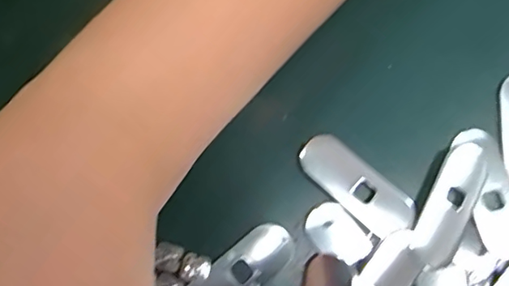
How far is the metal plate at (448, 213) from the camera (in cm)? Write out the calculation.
Edges: (476, 144), (422, 268)
Physical size ≈ 5.3 cm
Size in the image = √((476 - 422)² + (268 - 144)²) = 135 px
Focal length ≈ 540 px
Depth = focal length × physical size / size in the image = 540 × 5.3 / 135 = 21.2 cm
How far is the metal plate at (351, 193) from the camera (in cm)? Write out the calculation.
Edges: (305, 142), (410, 228)
Physical size ≈ 5.3 cm
Size in the image = √((410 - 305)² + (228 - 142)²) = 136 px
Depth = focal length × physical size / size in the image = 540 × 5.3 / 136 = 21.0 cm
